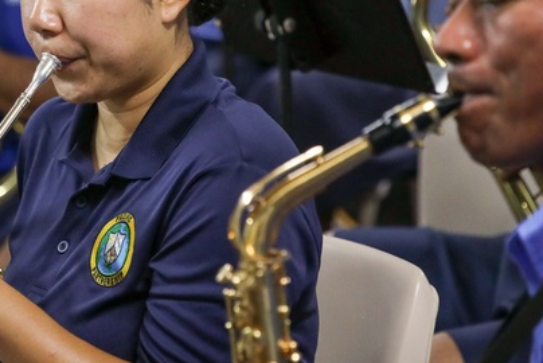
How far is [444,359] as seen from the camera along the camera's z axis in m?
2.57

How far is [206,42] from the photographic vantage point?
14.0 ft

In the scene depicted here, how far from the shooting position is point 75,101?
6.39 feet

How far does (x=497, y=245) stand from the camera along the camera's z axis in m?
2.98

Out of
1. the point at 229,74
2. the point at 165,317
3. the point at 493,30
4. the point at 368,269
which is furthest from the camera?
the point at 229,74

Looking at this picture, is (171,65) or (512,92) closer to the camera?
(512,92)

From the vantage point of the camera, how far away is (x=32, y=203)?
6.74 feet

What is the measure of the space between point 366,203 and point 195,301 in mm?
2970

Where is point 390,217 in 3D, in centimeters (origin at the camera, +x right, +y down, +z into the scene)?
(38, 11, 485)

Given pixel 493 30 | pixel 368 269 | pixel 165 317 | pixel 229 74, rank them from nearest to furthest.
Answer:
pixel 493 30
pixel 165 317
pixel 368 269
pixel 229 74

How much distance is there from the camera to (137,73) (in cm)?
195

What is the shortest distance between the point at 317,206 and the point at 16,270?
1861mm

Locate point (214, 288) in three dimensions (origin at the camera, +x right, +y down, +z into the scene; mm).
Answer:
(-68, 126, 1761)

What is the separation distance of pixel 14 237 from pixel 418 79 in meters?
1.09

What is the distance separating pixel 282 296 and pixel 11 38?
7.75ft

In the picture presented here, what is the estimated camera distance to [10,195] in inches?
121

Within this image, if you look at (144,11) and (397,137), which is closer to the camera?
(397,137)

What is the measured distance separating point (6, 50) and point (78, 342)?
221 centimetres

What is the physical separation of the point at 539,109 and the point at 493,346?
25 cm

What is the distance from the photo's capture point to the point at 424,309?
1970mm

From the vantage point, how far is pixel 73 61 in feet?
6.29

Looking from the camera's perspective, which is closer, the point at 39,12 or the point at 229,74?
the point at 39,12

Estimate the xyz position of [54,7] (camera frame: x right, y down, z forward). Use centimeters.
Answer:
(-28, -23, 191)
